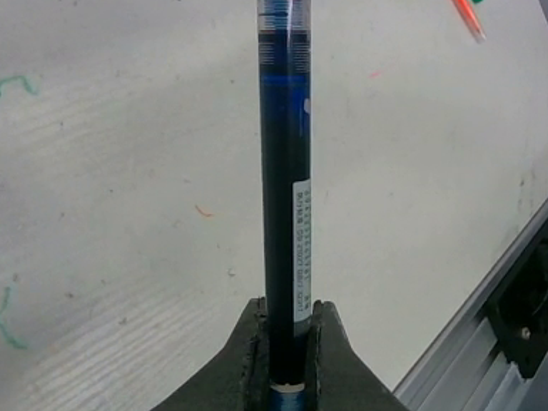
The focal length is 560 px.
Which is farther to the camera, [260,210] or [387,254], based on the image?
[387,254]

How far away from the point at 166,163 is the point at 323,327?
16.6 centimetres

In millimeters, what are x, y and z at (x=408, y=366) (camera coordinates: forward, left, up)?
(336, -84, -100)

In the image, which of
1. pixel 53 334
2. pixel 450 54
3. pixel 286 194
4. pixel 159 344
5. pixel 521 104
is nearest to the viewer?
pixel 286 194

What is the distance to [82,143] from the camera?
24.2cm

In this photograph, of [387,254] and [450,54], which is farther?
[450,54]

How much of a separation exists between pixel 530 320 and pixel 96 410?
33.0cm

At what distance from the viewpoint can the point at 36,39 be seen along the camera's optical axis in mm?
240

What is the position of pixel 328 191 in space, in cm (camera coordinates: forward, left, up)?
(32.5, -3.3, 0.8)

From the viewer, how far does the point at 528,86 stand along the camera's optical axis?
1.731ft

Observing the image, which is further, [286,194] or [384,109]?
[384,109]

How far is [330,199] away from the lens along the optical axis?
1.064 feet

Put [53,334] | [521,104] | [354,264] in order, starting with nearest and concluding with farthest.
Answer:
1. [53,334]
2. [354,264]
3. [521,104]

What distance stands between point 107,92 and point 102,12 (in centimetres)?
3.8

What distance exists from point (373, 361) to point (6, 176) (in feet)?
0.58

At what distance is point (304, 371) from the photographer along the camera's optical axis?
0.373 feet

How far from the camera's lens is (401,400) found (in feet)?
0.27

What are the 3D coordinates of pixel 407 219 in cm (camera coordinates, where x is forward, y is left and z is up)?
(36.5, -8.9, -0.9)

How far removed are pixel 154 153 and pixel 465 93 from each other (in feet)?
0.95

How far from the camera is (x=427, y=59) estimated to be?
421mm

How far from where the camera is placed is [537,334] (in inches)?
16.37

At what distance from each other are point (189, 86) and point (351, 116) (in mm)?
115

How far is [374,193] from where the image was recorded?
35.0 centimetres
